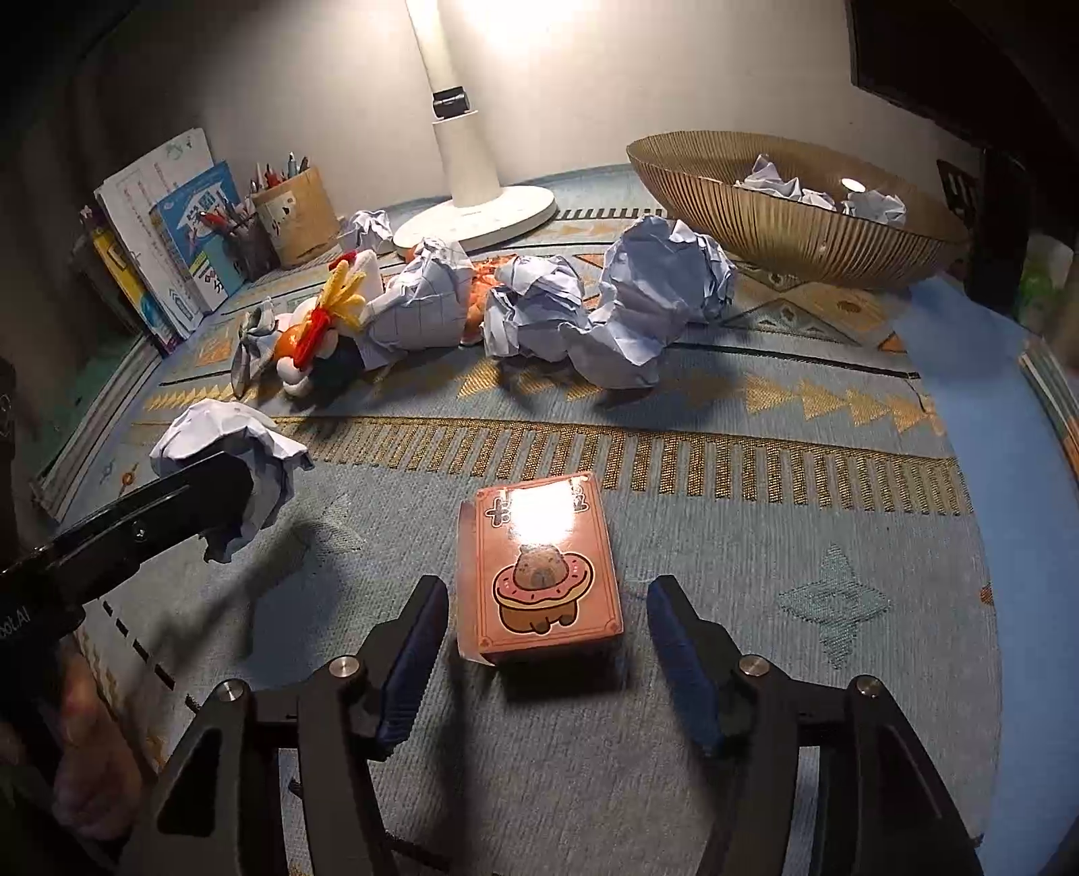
### Do you know how wide the pink card box at [543, 573] is, in m?
0.044

### Pick the farther one: the gold bowl at [775, 209] or the pink card box at [543, 573].
gold bowl

### What distance is there between the gold bowl at [775, 209] and the pink card box at [543, 573], in m?
0.197

